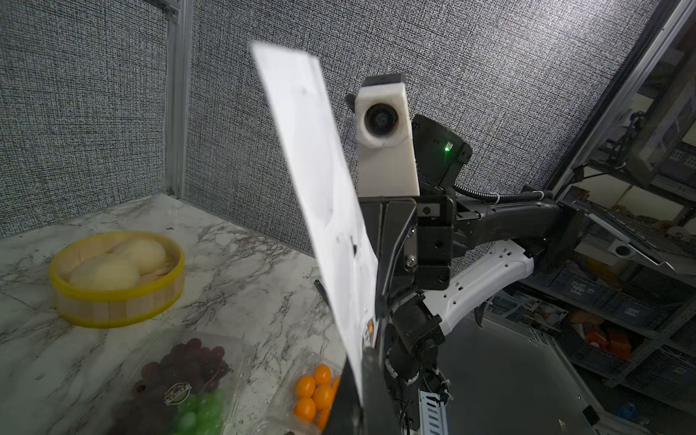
Point the gripper at the red fruit box at pixel (179,394): going by the camera picture, up or down?
Answer: down
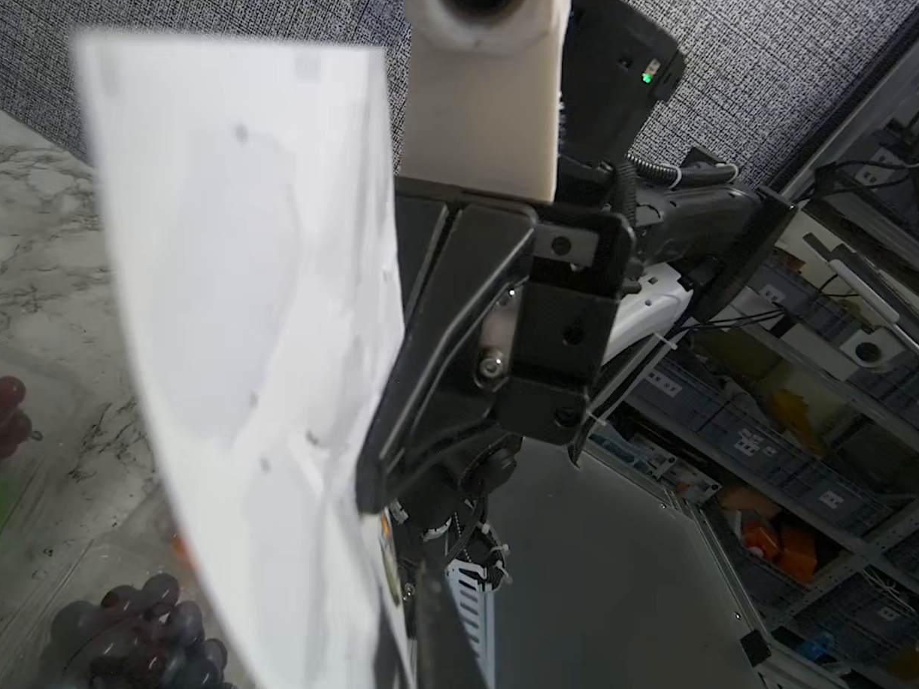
Point the gripper at the thin white sticker sheet at pixel (236,131): going by the camera picture, up or down?
Answer: up
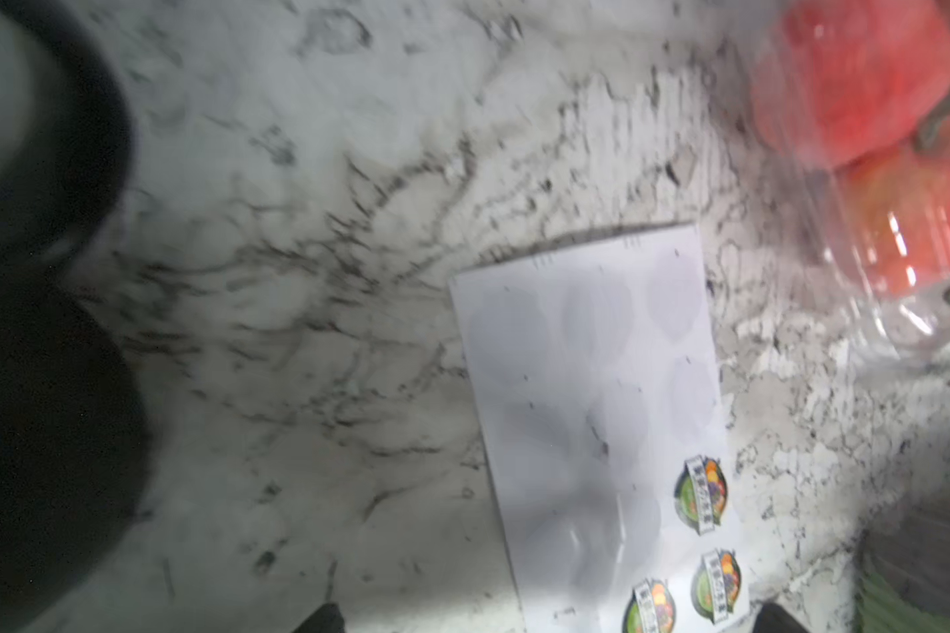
Point the gripper at the sticker sheet at pixel (585,325): going by the camera picture, up or down?
Answer: up
